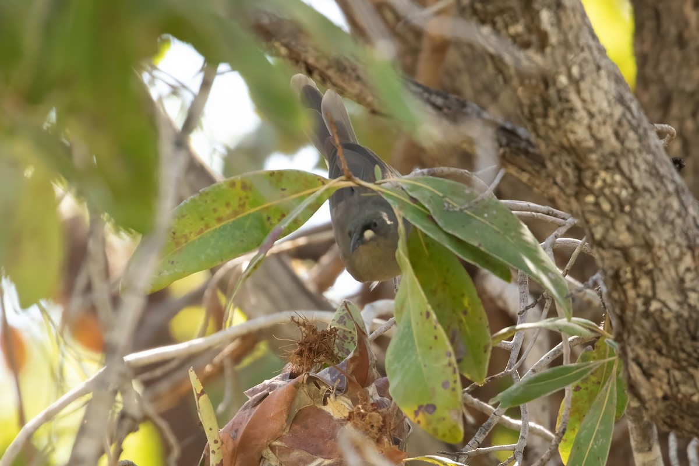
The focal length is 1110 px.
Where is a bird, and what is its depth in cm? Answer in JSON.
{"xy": [352, 203], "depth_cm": 62.0}
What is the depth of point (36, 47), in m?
0.338
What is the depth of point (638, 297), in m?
0.403
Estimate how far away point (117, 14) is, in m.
0.342
